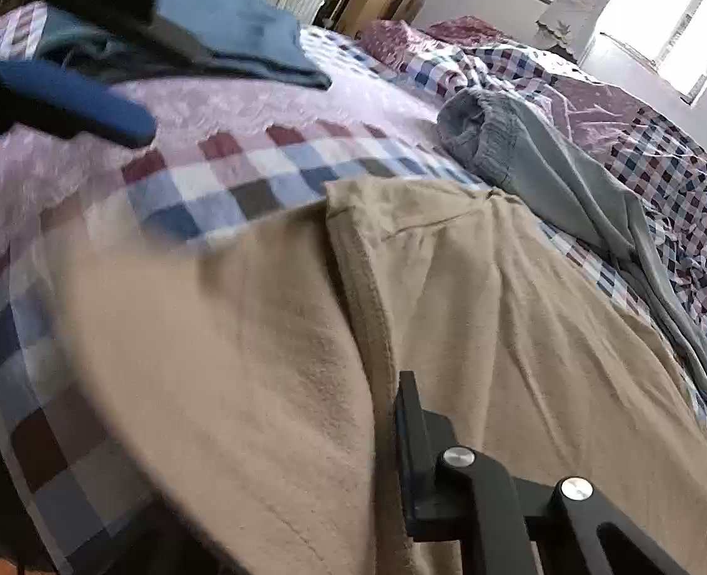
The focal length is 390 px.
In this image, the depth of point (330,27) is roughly 1.221 m.
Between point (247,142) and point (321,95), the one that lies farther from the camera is point (321,95).
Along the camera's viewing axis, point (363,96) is 0.448 m out.
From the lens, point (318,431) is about 0.097 m away.
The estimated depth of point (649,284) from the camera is 0.426 m.
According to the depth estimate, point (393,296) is 0.155 m from the camera.
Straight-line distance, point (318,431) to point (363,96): 0.451 m.
